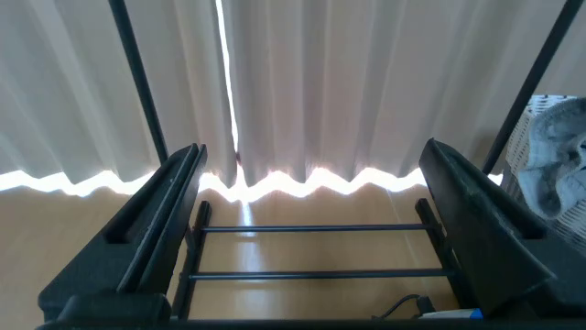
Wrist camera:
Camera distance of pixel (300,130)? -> approximately 37.0 inches
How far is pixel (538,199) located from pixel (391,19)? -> approximately 20.6 inches
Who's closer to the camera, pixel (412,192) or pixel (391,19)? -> pixel (391,19)
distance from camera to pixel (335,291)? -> approximately 31.5 inches
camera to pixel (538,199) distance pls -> approximately 21.7 inches
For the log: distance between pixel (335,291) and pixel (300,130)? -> approximately 18.8 inches
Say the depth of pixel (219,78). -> approximately 32.7 inches
